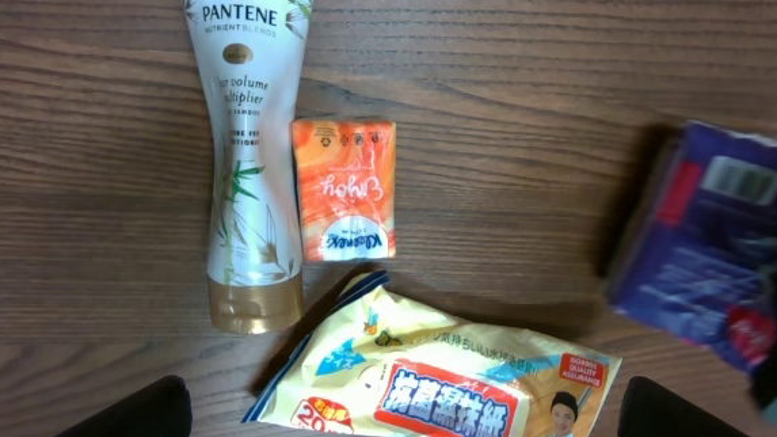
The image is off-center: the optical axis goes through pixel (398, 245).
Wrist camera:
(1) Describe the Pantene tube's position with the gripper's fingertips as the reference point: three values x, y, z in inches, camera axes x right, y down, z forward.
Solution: (-2.3, -4.7, 3.2)
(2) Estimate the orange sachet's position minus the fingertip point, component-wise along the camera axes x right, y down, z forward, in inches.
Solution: (-1.0, -3.2, 4.9)
